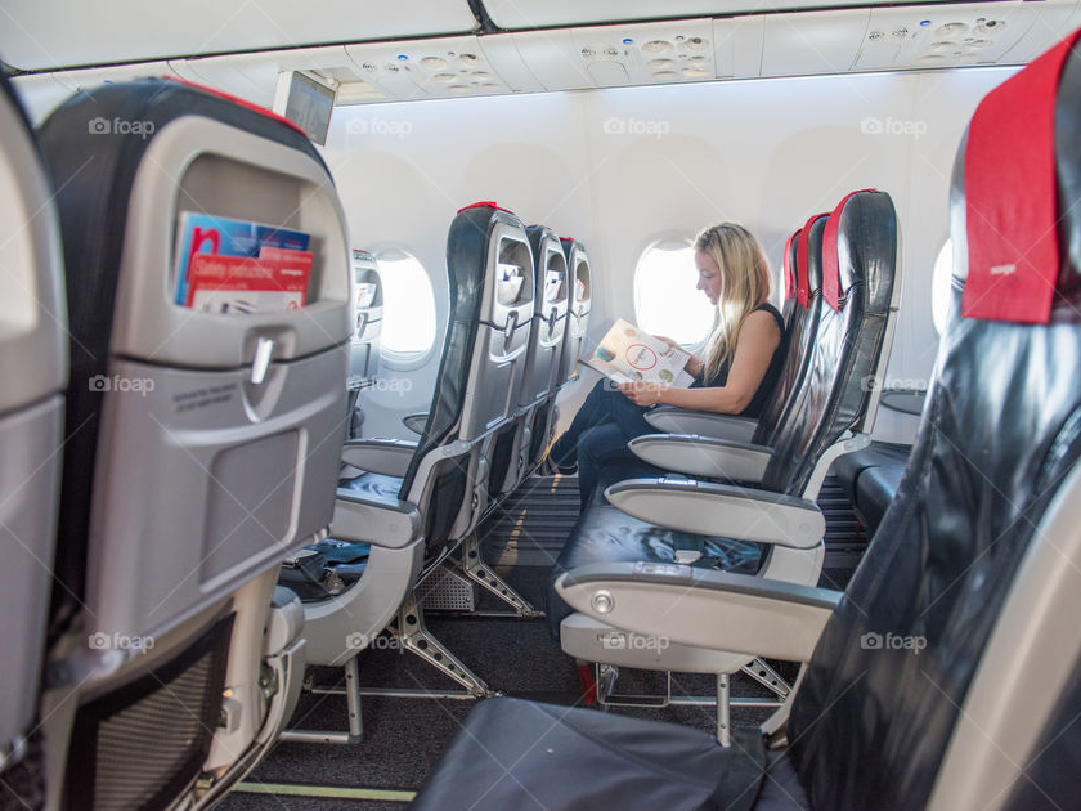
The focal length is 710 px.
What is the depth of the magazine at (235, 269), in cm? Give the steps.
Edge pixels: (175, 263), (313, 263)
Actual span ≈ 17.0 cm
Apparent span = 313 - 175 = 138 px
Depth = focal length × actual span / apparent span = 710 × 17.0 / 138 = 87.5 cm
